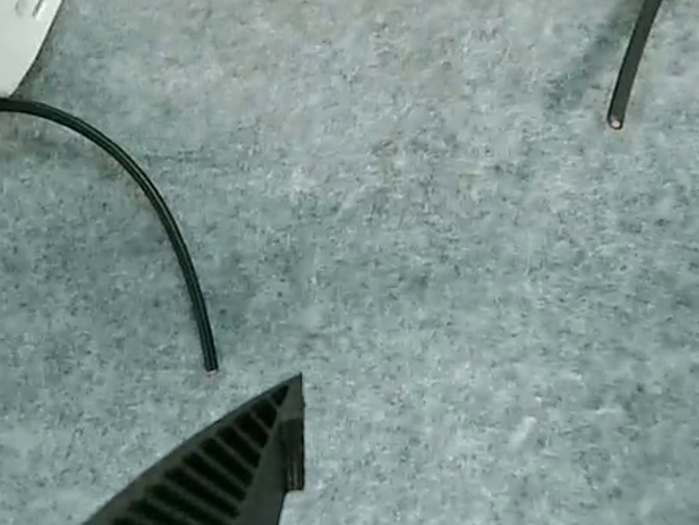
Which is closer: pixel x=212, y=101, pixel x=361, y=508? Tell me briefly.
That would be pixel x=361, y=508.
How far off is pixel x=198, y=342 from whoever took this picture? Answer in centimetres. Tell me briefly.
Close to 19.9 cm.
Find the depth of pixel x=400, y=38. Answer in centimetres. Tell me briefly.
It's 21.0 cm away.
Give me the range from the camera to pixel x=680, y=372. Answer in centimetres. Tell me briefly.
18.4 cm from the camera.
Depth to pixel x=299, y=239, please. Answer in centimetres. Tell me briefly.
Depth: 20.2 cm.
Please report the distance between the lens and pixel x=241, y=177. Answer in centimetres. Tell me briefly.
The depth is 20.8 cm.
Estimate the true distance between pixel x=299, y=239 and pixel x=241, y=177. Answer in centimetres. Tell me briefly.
Roughly 2.6 cm in a straight line.
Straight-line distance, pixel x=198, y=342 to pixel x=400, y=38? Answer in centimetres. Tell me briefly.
I'd say 10.5 cm.
